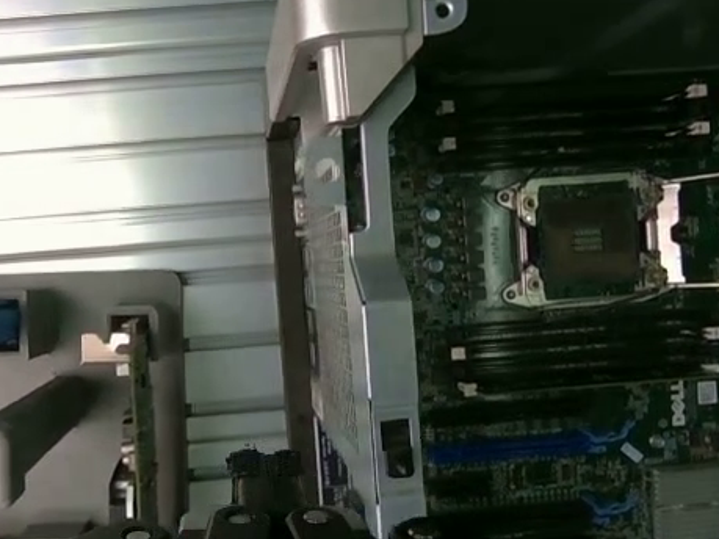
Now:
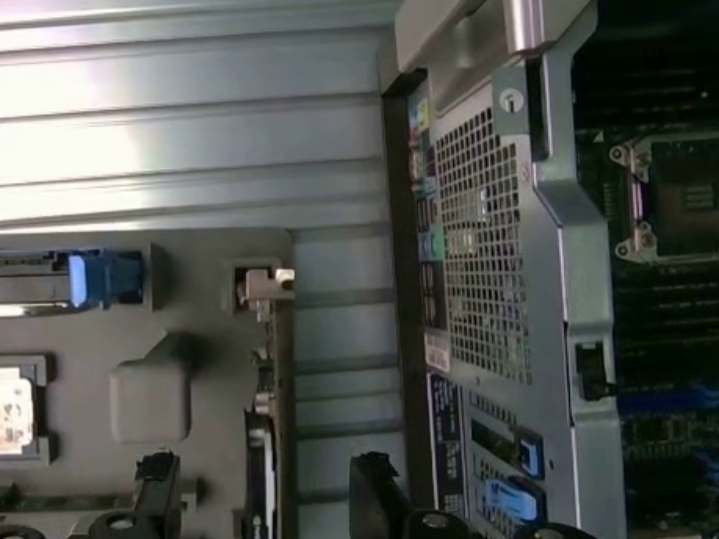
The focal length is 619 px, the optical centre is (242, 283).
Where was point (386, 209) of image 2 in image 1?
[273, 253]
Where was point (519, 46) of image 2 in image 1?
[331, 117]
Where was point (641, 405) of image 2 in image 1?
[529, 448]
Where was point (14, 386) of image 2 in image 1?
out of view
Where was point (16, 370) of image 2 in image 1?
out of view
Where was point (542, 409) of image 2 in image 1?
[363, 480]
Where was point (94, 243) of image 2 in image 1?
out of view
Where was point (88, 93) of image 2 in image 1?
out of view
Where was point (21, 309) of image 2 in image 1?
out of view
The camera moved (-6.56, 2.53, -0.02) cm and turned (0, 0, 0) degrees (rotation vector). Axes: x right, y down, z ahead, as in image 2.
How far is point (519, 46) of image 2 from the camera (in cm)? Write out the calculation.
Same point in image 1: (331, 117)
Lens distortion: small
Without the rotation = (331, 117) rotated by (0, 0, 0) degrees = (331, 117)
Disparity in x = 331 - 519 = -188 px
Pixels from centre = 331 - 242 = 89 px
Depth = (focal length · move right - pixels from centre · move ahead) / disparity = (619 · (-6.56) - 89 · (-0.02)) / (-188) = (-4060.64 - (-1.78)) / (-188) = -4058.86 / (-188) = 21.6 cm
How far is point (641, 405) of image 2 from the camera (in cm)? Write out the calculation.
Same point in image 1: (529, 448)
Lens distortion: small
Without the rotation = (529, 448) rotated by (0, 0, 0) degrees = (529, 448)
Disparity in x = 529 - 641 = -112 px
Pixels from centre = 529 - 242 = 287 px
Depth = (focal length · move right - pixels from centre · move ahead) / disparity = (619 · (-6.56) - 287 · (-0.02)) / (-112) = (-4060.64 - (-5.74)) / (-112) = -4054.9 / (-112) = 36.2 cm
